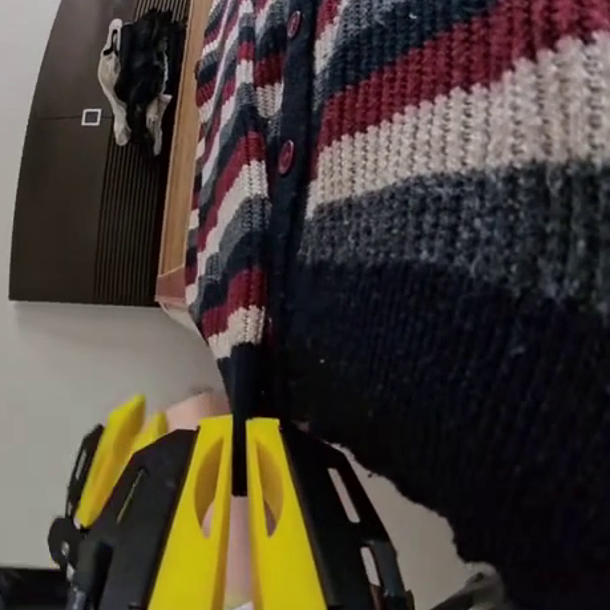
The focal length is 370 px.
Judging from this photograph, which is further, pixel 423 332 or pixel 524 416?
pixel 423 332

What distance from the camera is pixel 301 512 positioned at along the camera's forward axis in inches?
2.84

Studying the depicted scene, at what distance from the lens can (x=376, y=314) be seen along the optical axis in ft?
0.380

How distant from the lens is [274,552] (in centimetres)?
6.2

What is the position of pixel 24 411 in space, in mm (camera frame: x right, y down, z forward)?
(-1194, 415, 1267)

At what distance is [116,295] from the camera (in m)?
1.286

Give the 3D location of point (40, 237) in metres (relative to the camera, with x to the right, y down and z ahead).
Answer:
(-0.977, -0.299, 1.197)

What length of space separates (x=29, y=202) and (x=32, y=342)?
0.564 m

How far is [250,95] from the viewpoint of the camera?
0.226m

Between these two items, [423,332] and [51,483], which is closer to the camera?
[423,332]

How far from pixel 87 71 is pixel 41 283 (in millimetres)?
859

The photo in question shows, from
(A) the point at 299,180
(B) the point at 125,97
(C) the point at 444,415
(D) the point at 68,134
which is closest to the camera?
(C) the point at 444,415

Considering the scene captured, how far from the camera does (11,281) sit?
119.6cm

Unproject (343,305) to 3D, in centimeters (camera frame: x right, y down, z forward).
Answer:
(1.4, 0.0, 13.6)

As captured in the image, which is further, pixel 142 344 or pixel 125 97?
pixel 142 344

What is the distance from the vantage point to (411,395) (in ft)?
0.320

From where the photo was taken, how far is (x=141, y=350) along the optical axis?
55.68 inches

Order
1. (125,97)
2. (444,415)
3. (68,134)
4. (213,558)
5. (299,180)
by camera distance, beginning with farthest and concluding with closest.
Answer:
1. (68,134)
2. (125,97)
3. (299,180)
4. (444,415)
5. (213,558)

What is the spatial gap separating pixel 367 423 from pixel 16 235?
1571 millimetres

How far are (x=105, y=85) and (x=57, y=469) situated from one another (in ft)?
5.061

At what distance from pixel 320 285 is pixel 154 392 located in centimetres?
147.8

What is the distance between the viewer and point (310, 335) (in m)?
0.160

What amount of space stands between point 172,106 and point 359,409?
109.1 cm
